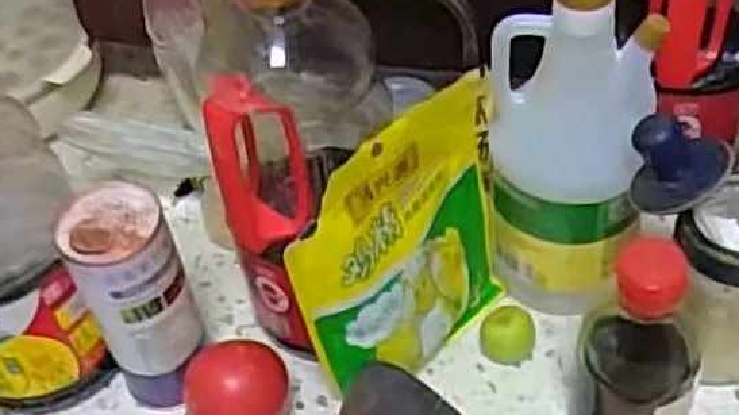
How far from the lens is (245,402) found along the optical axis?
0.54m

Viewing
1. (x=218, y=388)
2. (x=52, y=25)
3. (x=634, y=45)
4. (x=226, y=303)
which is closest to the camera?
(x=634, y=45)

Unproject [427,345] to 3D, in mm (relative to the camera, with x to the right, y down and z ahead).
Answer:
(33, 78, 564)

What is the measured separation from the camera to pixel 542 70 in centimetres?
50.0

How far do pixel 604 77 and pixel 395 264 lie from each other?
142 millimetres

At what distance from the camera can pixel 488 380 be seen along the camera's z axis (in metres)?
0.57

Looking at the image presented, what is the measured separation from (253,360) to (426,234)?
115 mm

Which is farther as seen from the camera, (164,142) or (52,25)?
(52,25)

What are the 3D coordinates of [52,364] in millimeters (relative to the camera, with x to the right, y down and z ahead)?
(-176, 87, 555)

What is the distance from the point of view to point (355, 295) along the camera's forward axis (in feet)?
1.65

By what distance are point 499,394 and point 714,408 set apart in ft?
0.39

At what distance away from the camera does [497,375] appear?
0.58 m

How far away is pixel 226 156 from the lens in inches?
18.85

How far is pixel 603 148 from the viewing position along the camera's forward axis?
1.654ft

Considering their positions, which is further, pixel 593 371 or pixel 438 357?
pixel 438 357

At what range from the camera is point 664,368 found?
1.586 feet

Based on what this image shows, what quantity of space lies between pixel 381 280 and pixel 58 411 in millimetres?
218

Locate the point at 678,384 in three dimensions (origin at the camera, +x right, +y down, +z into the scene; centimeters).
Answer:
(15.3, 8.8, 48.7)

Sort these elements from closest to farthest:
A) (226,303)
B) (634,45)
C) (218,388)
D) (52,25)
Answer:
(634,45) → (218,388) → (226,303) → (52,25)

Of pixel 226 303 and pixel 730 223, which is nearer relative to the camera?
pixel 730 223

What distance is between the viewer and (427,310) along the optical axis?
555 mm

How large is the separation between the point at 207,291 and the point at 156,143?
0.321 feet

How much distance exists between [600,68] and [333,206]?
14.9 centimetres
